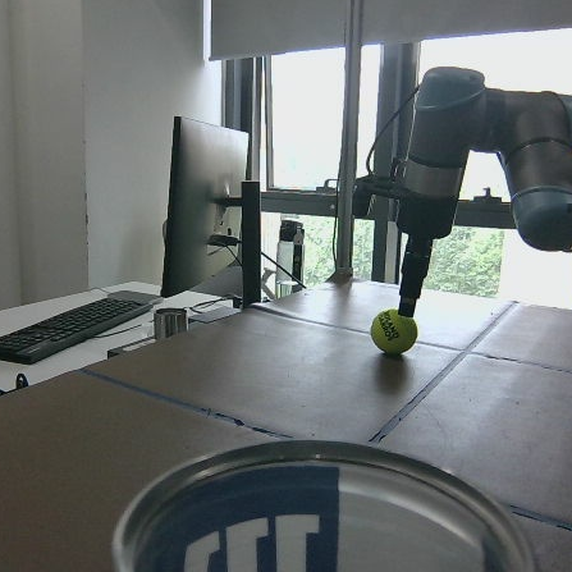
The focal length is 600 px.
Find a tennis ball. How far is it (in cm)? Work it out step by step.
Position in the image: (392, 329)
Endpoints: (372, 322), (414, 342)
Size in the image = sqrt((414 - 372)**2 + (342 - 322)**2) = 47 px
Real size ~ 6.5 cm
Depth = focal length * real size / size in the image = 600 * 6.5 / 47 = 83.0 cm
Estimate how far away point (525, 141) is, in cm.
66.6
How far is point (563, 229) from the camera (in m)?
0.62
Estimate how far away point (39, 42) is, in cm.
239.3
